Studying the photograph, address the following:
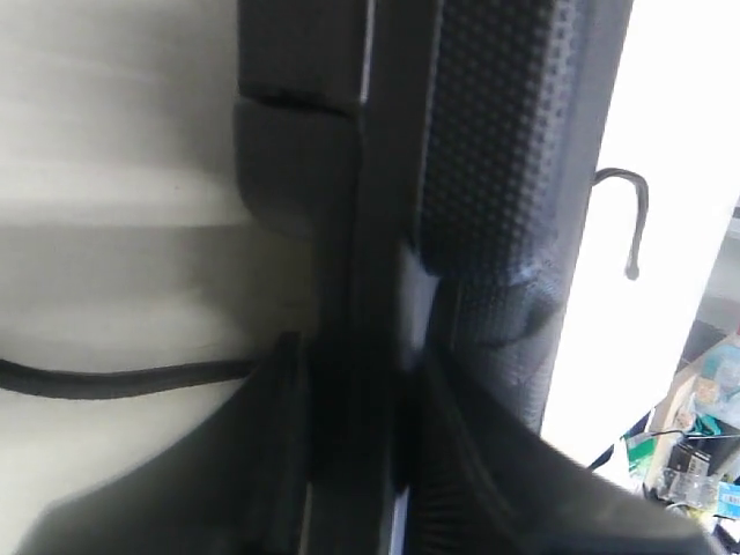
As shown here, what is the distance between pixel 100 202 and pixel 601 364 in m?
0.51

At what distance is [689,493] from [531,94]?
4.575ft

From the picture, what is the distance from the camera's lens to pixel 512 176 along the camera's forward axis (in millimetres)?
93

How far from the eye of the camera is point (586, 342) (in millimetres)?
507

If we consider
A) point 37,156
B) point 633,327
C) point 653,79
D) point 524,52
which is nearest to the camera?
point 524,52

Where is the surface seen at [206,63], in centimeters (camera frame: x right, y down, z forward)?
(-4.7, -5.5, 16.8)

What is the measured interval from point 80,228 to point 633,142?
1.350 ft

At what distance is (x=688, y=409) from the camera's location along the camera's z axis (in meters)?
1.17

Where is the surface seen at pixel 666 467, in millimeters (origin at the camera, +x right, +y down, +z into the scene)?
(645, 466, 1242)

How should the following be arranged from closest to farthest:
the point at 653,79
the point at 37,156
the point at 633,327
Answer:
the point at 37,156 → the point at 653,79 → the point at 633,327

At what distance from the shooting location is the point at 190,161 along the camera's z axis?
0.17m

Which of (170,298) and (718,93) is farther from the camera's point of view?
(718,93)

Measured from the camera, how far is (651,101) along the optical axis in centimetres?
44.6

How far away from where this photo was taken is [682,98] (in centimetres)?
49.7

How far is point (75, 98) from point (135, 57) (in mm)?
20

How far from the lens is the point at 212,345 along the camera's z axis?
0.20 m

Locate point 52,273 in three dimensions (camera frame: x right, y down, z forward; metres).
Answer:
(-0.086, 0.006, 0.157)

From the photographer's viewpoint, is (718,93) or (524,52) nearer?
(524,52)

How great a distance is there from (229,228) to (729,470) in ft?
4.51

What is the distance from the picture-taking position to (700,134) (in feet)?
1.86

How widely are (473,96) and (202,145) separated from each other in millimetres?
107

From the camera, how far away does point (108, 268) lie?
0.545 feet

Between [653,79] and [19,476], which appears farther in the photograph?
[653,79]
